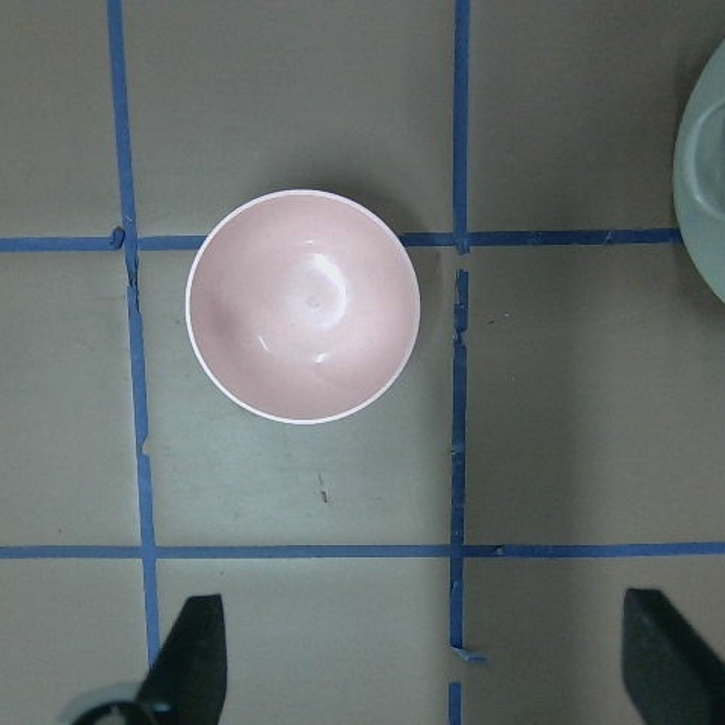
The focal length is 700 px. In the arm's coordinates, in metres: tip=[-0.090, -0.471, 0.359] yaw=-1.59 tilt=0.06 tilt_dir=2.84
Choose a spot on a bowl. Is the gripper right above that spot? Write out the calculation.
Bowl: pixel (305, 308)
Going straight down, the gripper lands at: (391, 381)
Offset right in the picture ~ -0.061 m
Offset up in the picture ~ 0.043 m
Picture right, in the arm's axes = (cos(yaw), sin(yaw)) = (cos(-1.59), sin(-1.59)) = (-0.019, -1.000)
Picture up, in the arm's axes = (-sin(yaw), cos(yaw)) = (1.000, -0.019)
Move = offset right * picture right + offset up * picture up = -0.061 * (-0.019, -1.000) + 0.043 * (1.000, -0.019) = (0.044, 0.060) m
Goal = tip + move = (-0.090, -0.471) + (0.044, 0.060) = (-0.046, -0.411) m
Length of the move = sqrt(0.044**2 + 0.060**2) = 0.074 m
Lined up (within 0.02 m)? 0.074 >= 0.02, so no
